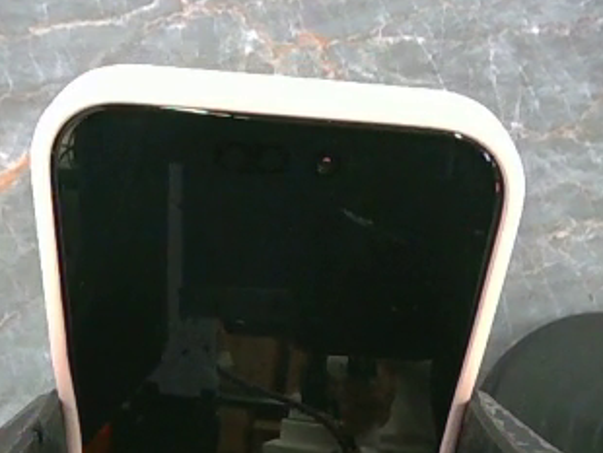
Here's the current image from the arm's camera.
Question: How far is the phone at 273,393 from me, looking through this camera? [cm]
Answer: Roughly 13.5 cm.

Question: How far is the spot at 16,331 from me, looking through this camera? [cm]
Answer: Roughly 29.6 cm.

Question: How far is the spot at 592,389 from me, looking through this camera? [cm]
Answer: Roughly 28.2 cm.

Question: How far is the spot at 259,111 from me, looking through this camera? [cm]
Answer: Roughly 11.3 cm.

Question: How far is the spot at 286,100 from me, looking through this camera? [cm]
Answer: Roughly 11.3 cm.

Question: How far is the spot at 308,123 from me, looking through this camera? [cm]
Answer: Roughly 11.3 cm.

